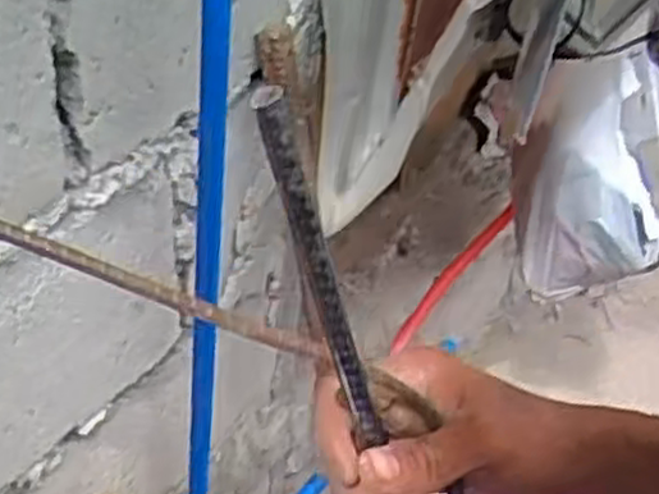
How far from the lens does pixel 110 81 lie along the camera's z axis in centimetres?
66.3

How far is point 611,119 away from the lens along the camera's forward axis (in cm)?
115.2

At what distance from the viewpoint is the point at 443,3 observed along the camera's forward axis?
3.265 ft

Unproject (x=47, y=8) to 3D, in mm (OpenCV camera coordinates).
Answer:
(-171, -145, 585)

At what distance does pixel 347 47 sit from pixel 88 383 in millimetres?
368

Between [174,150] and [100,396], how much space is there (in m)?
0.220

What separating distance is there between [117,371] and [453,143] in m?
0.874

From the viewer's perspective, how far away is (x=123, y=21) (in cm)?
64.4

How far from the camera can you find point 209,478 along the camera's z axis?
1044mm

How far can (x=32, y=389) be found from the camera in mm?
734

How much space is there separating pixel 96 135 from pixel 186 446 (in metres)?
0.410

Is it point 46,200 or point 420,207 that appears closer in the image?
point 46,200

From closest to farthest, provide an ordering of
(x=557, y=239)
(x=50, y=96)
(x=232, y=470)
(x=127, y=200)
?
1. (x=50, y=96)
2. (x=127, y=200)
3. (x=232, y=470)
4. (x=557, y=239)

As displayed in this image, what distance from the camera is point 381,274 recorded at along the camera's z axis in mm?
1311

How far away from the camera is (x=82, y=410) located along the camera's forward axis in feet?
2.612

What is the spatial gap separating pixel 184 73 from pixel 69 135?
119mm

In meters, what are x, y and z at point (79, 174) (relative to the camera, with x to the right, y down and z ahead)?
(-0.175, -0.051, 0.677)

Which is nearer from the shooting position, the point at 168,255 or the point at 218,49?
the point at 218,49

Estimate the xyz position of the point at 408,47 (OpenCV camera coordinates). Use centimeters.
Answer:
(8.0, -20.0, 97.9)

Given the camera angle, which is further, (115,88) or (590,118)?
(590,118)

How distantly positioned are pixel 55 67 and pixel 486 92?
1075 mm

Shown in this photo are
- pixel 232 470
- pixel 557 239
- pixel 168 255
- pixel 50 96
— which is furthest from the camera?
pixel 557 239

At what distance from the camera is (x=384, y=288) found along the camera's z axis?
51.81 inches
